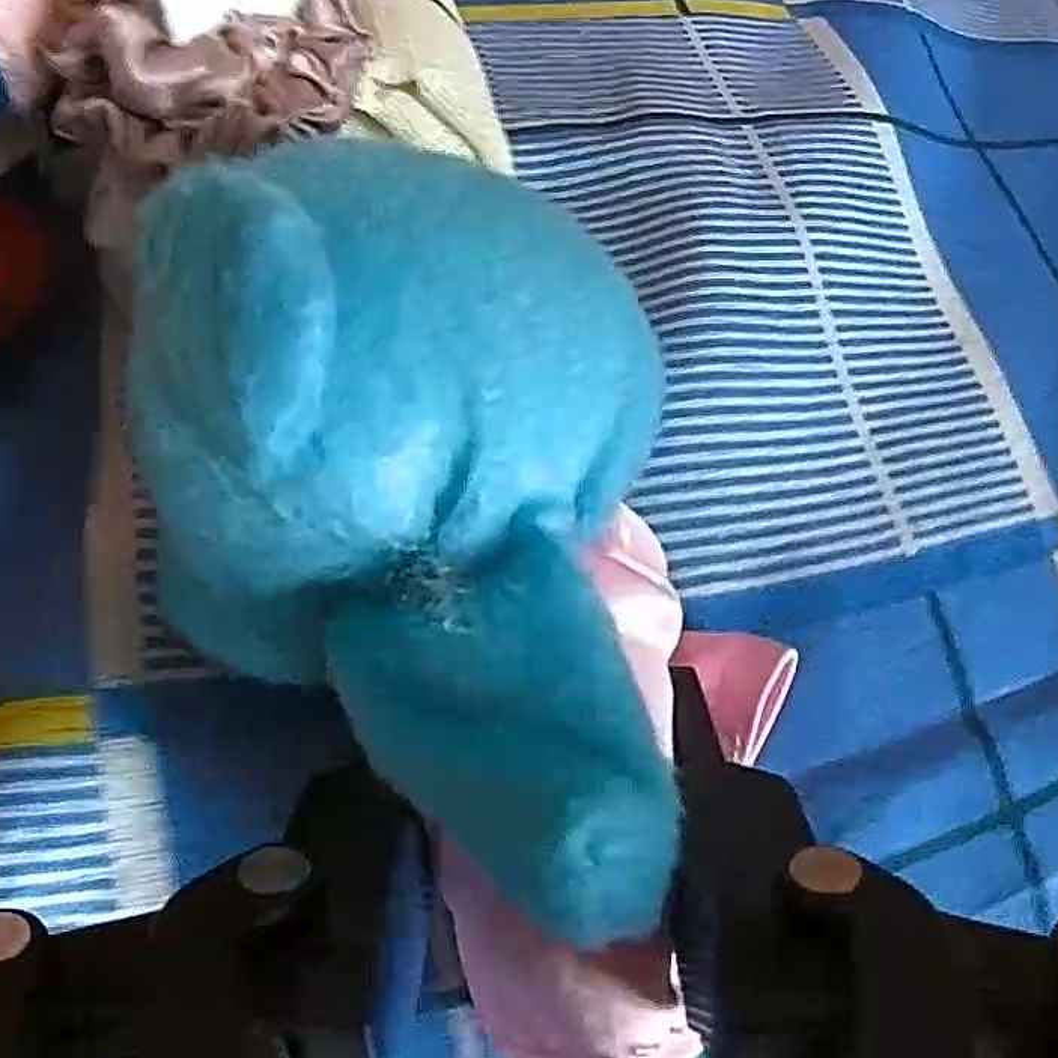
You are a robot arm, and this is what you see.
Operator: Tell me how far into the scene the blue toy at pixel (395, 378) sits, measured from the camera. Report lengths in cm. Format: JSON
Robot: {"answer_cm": 8.6}
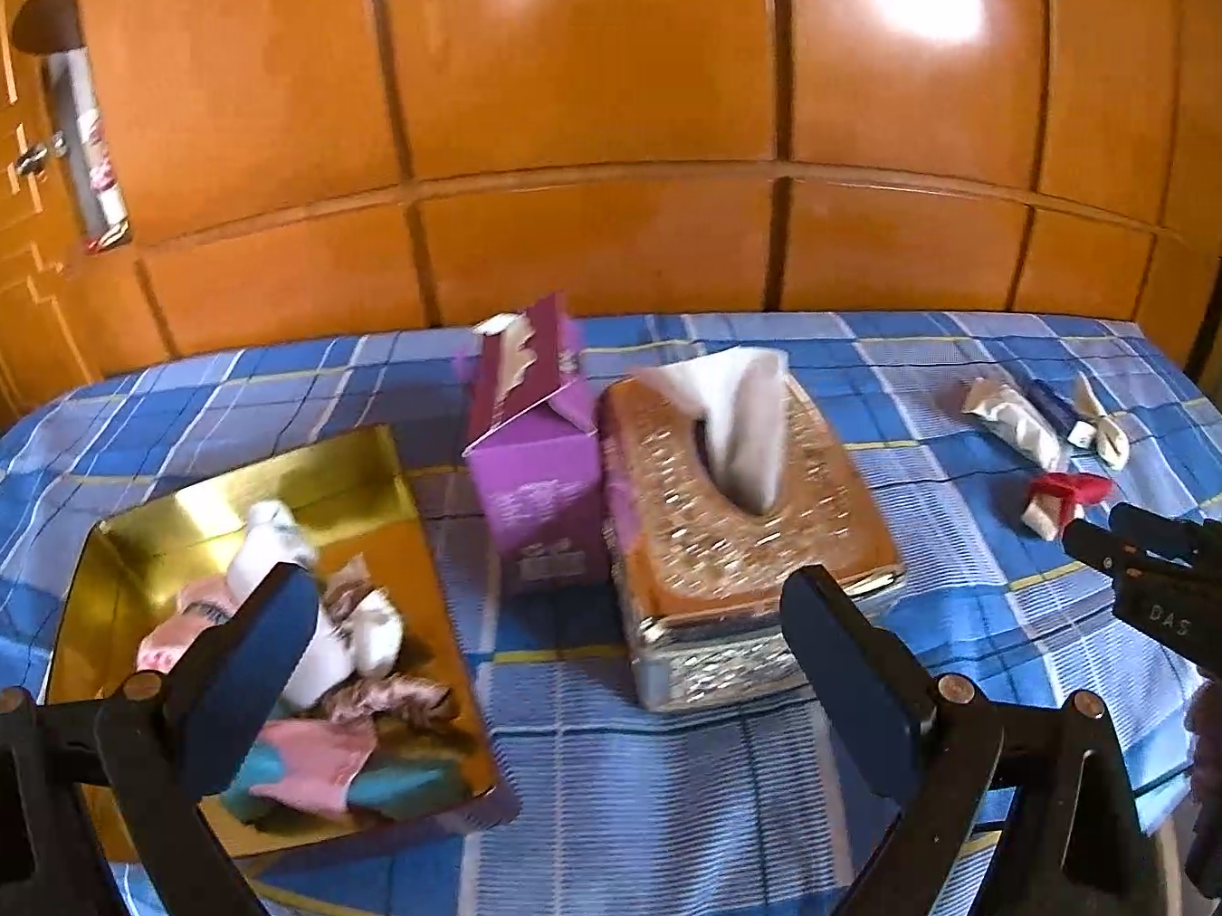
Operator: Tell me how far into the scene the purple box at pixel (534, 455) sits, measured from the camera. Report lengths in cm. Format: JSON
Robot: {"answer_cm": 25.4}
